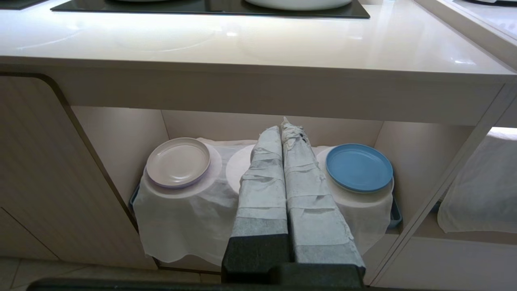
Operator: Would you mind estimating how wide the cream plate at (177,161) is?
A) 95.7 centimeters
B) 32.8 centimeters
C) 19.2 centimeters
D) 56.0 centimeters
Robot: C
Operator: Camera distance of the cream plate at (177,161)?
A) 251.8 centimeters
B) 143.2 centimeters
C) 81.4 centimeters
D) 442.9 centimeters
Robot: C
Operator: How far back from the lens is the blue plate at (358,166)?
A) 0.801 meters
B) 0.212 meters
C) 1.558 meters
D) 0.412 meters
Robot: A
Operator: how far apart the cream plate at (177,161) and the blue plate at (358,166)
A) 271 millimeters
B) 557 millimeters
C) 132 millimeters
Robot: B
